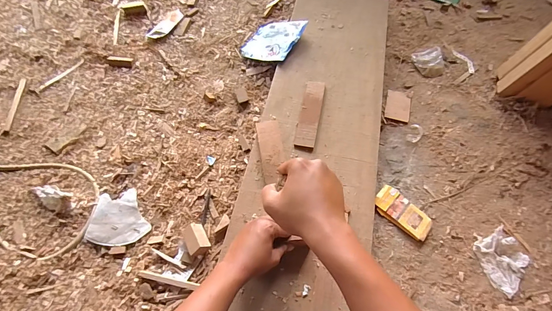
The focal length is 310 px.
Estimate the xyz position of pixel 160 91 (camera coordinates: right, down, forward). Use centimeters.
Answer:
(-30.7, -17.1, 83.6)

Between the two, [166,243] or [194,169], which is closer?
[166,243]

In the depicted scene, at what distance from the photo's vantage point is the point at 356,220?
1.994 ft

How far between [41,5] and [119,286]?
911 mm

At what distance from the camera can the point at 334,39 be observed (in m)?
0.838

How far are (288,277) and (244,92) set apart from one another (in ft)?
1.595

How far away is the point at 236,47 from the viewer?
90.3 centimetres

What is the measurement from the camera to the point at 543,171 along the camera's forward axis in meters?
0.689

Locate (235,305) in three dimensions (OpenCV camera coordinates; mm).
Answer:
(-69, 260, 544)

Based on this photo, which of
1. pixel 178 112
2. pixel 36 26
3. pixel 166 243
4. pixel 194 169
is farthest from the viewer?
pixel 36 26

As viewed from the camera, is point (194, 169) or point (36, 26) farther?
point (36, 26)

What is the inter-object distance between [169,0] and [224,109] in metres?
0.480

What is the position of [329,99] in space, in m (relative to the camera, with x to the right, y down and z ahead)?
(0.131, -0.138, 0.745)

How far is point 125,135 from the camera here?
2.497 ft

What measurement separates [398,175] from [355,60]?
32.7cm

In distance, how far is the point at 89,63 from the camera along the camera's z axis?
0.881 meters

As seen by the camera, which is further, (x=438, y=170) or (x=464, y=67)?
(x=464, y=67)

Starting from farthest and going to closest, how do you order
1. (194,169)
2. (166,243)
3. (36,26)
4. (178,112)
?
(36,26), (178,112), (194,169), (166,243)

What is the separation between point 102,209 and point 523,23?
1.268 m

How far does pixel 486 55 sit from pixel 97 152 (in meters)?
1.083

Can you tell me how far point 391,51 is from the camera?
2.886 feet

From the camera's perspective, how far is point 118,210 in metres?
0.666

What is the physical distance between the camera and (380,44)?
832mm
